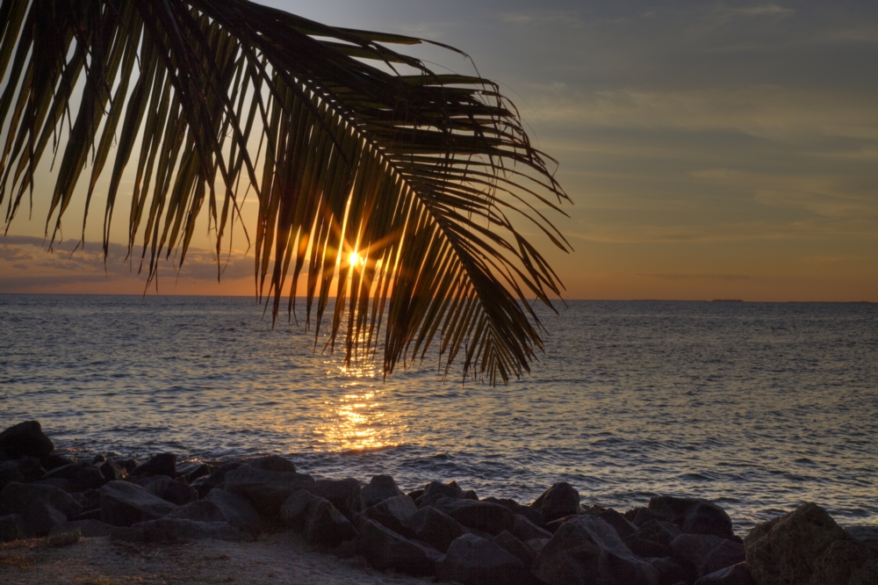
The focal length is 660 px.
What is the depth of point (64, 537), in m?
4.539
